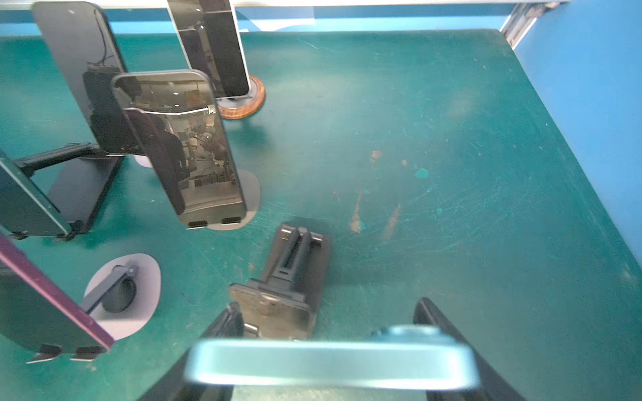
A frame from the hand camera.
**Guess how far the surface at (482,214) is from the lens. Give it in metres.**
0.294 m.

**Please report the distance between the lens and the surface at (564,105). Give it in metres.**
The camera is 0.372 m from the surface at (564,105).

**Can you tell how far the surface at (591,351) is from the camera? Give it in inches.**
9.1 in from the camera.

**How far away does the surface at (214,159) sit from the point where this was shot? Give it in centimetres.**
That's 21.0 cm.

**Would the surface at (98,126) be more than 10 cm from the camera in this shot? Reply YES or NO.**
YES

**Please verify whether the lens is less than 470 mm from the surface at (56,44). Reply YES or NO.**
YES

